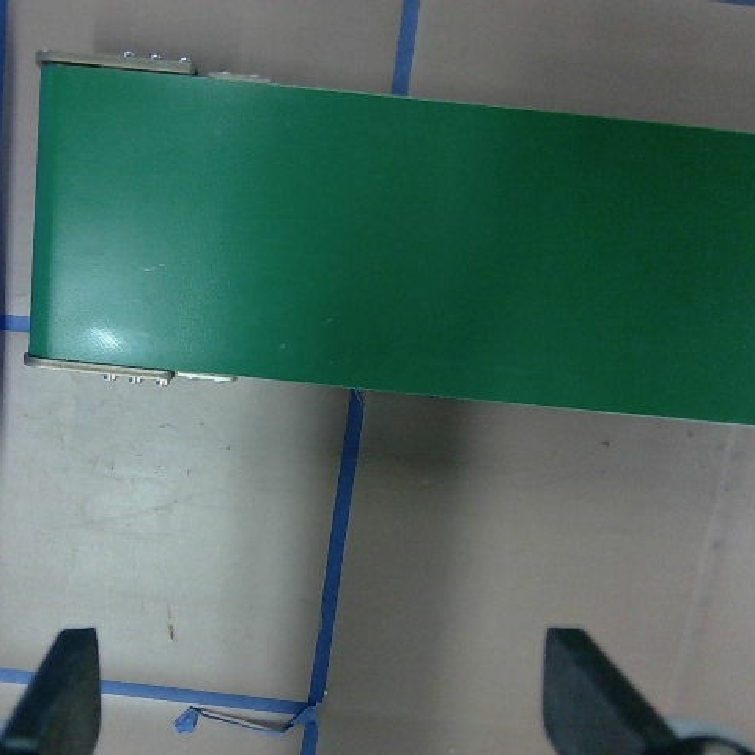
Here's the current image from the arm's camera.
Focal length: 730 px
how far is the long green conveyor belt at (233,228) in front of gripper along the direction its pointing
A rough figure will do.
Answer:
Estimated 23 centimeters.
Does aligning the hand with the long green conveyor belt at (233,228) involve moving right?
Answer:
nope
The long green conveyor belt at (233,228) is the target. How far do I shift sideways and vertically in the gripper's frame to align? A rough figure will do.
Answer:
It's 3 centimeters left and 11 centimeters up.
